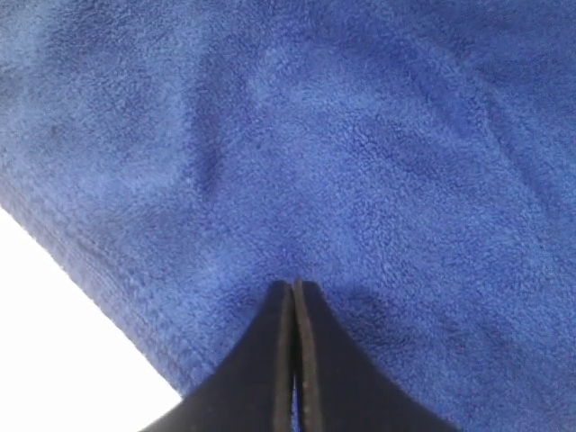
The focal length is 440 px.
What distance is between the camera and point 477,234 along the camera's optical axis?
5.11 inches

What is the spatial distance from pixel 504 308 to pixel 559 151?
1.90 inches

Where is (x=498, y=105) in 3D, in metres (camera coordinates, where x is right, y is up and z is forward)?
(0.062, 0.027, 0.131)

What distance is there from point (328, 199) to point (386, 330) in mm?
41

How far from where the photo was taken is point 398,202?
5.12 inches

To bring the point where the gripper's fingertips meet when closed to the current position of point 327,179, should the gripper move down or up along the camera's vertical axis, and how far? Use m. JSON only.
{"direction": "up", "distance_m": 0.037}

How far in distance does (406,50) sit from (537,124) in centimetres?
4.4

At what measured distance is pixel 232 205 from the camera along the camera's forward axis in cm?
12.9

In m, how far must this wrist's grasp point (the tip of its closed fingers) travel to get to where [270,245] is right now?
0.020

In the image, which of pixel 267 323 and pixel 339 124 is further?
pixel 339 124

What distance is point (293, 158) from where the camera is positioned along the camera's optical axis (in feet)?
0.430

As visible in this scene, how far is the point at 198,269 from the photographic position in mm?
127

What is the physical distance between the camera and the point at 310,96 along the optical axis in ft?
0.434

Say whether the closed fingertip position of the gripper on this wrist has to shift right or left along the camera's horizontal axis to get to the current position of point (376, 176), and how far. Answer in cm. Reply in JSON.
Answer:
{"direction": "right", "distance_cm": 2.5}

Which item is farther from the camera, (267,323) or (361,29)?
(361,29)

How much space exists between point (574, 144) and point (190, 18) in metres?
0.118

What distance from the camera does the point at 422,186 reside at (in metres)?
0.131

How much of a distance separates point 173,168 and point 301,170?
0.123 feet

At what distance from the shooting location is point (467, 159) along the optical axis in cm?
13.1

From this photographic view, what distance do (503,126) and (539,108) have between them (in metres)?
0.012

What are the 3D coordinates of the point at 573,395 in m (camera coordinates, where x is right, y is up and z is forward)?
(0.082, -0.057, 0.126)

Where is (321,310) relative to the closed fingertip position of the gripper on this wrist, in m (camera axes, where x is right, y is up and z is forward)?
(0.006, 0.007, -0.022)

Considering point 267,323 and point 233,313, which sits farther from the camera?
point 233,313

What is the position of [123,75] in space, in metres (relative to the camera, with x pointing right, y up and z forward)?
(-0.048, 0.036, 0.131)

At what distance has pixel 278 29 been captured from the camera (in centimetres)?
13.3
